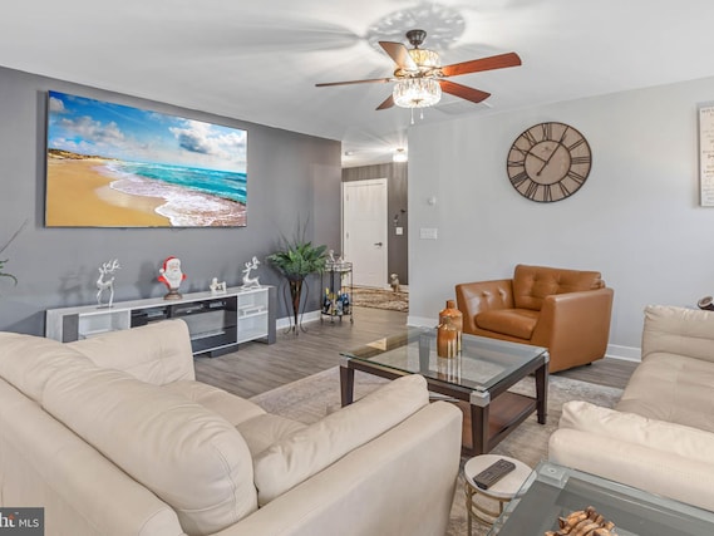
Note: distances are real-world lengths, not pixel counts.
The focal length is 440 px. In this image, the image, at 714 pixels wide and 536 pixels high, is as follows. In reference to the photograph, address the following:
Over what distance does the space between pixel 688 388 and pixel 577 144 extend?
9.42 ft

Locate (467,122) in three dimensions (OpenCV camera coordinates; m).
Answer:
(1.26, -1.66, 4.96)

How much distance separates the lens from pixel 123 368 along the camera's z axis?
1.97 m

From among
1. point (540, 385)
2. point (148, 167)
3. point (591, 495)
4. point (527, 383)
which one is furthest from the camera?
point (148, 167)

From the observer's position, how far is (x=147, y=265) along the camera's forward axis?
4.19 meters

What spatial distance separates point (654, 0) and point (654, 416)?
2208mm

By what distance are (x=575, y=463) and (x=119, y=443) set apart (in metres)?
1.03

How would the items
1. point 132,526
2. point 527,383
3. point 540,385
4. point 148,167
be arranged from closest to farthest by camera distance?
point 132,526 → point 540,385 → point 527,383 → point 148,167

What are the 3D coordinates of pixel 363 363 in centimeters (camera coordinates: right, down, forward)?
(4, 55, 253)

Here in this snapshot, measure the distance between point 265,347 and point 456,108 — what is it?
317 cm

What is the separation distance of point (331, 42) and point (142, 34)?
1.20 metres

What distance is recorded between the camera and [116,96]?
153 inches

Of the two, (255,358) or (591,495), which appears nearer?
(591,495)

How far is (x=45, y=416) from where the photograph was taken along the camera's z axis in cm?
111

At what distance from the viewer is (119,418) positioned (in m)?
0.94

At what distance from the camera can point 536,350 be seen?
267 centimetres

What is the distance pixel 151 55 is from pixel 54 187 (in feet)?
4.46

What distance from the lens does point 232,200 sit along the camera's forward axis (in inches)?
189

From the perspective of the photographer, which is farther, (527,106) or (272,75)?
(527,106)

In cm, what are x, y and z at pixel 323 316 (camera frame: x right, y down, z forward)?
(-45, 66, 587)

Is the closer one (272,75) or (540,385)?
(540,385)

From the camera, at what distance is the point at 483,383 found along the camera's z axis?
7.02 ft

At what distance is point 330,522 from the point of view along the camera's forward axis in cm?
91
